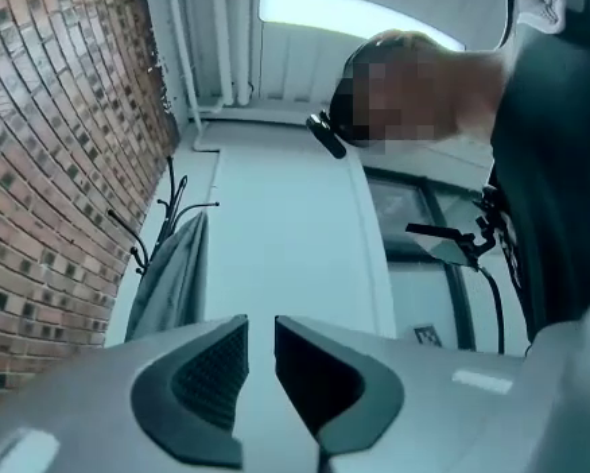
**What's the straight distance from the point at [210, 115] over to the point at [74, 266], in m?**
roughly 1.48m

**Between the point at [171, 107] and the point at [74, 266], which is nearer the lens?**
the point at [74, 266]

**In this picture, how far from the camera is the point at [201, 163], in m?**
roughly 1.26m

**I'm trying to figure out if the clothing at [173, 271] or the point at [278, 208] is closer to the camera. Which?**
the clothing at [173, 271]

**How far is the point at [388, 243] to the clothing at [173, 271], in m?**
roughly 1.55m

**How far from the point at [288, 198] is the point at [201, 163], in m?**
roughly 0.67m

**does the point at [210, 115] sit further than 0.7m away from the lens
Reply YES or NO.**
YES

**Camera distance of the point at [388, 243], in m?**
roughly 1.60m

